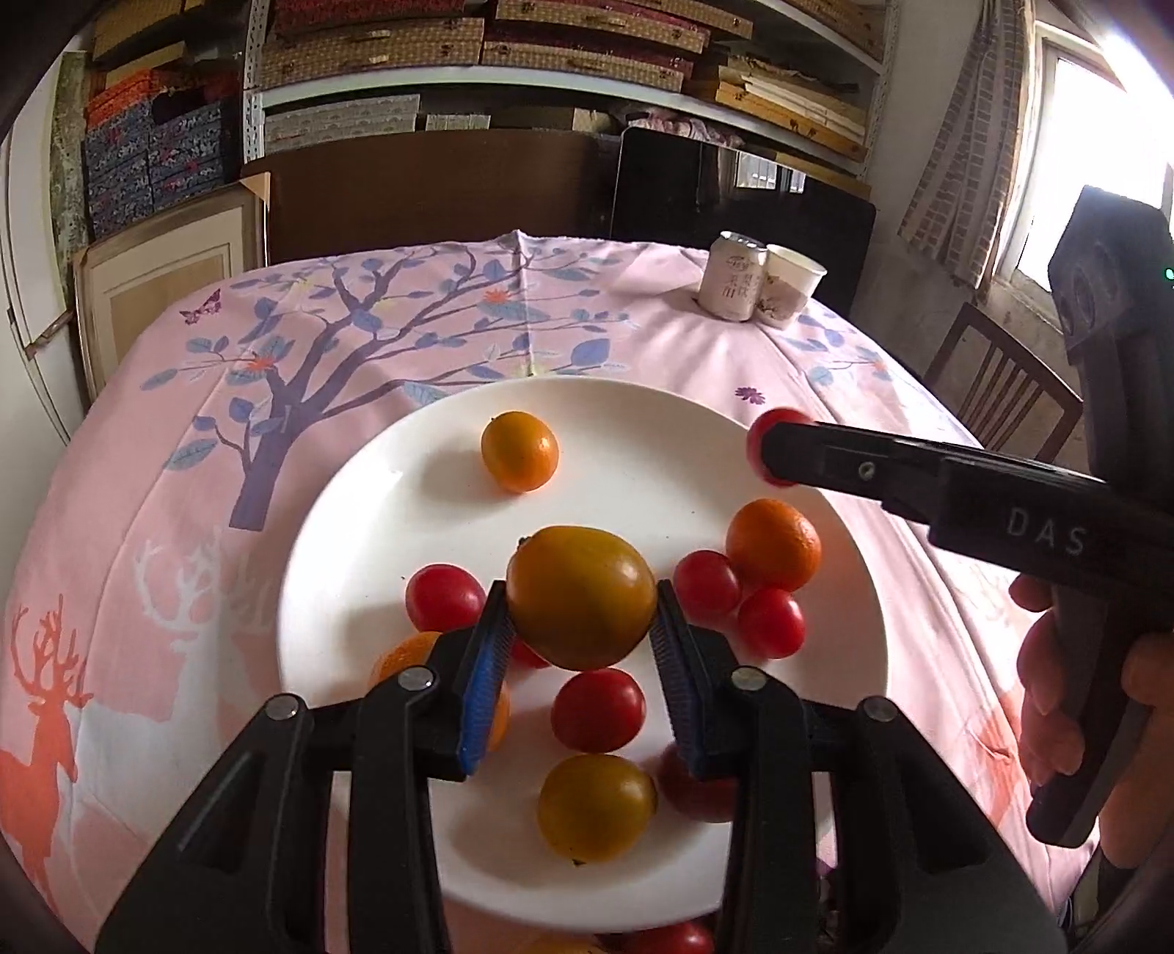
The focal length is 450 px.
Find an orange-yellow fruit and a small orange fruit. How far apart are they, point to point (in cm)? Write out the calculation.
Orange-yellow fruit: at (580, 596), depth ~ 9.7 cm
Small orange fruit: at (519, 461), depth ~ 21.0 cm
Gap across the image ~ 4.5 cm
Depth gap = 21.0 - 9.7 = 11.3 cm
Straight-line distance = sqrt(gap across the image**2 + depth gap**2) = sqrt(4.5**2 + 11.3**2) = 12.2 cm
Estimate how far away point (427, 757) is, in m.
0.062
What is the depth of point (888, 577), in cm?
23.0
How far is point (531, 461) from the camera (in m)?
0.211
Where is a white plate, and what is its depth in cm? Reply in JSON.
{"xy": [352, 514], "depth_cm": 17.9}
